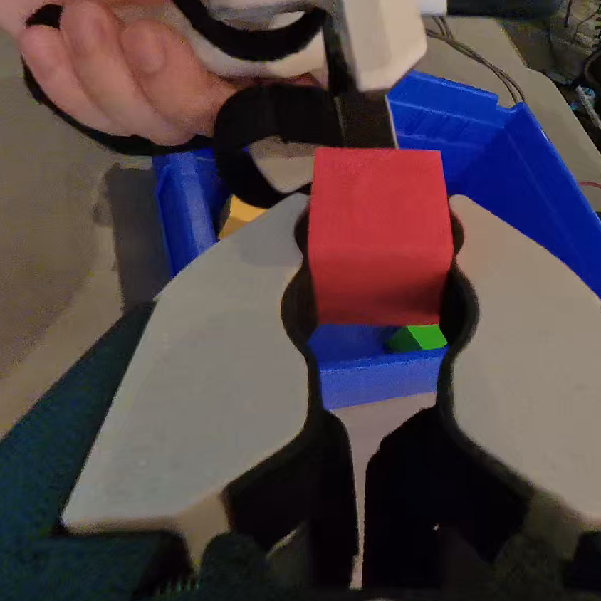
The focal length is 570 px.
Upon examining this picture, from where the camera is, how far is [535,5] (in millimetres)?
199

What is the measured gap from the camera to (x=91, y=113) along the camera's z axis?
0.589 feet

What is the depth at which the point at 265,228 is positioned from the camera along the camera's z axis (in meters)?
0.114

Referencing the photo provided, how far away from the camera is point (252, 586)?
0.060 metres

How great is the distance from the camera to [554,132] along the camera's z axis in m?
0.699

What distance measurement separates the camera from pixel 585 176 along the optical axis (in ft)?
2.171

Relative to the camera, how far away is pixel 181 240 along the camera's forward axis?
0.298 meters

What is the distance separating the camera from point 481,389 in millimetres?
78

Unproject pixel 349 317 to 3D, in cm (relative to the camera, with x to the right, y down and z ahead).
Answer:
(1.1, 0.3, 11.4)

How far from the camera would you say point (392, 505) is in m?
0.305
